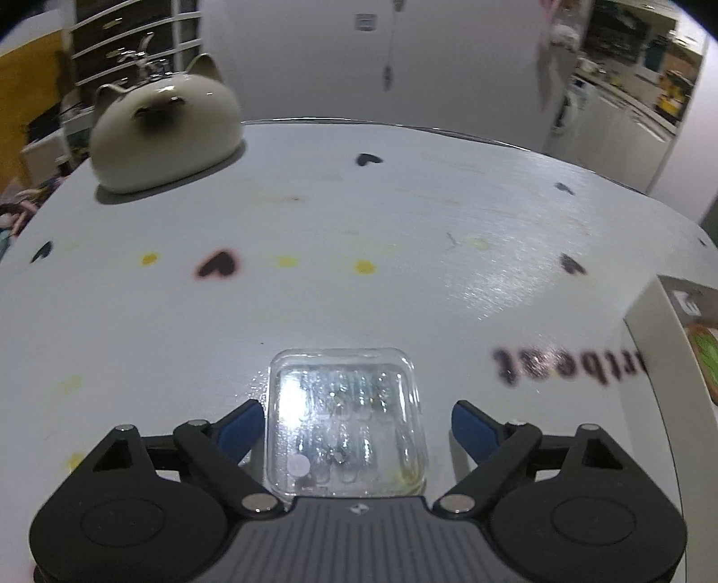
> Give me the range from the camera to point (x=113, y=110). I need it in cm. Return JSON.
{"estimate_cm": 19.9}
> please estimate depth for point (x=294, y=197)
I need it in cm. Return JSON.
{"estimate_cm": 26.6}
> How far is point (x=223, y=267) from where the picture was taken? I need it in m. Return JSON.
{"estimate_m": 0.213}
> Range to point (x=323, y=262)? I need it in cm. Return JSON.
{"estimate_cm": 22.2}
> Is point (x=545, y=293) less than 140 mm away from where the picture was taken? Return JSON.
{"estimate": false}
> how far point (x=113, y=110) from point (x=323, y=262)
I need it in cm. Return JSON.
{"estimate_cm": 26.2}
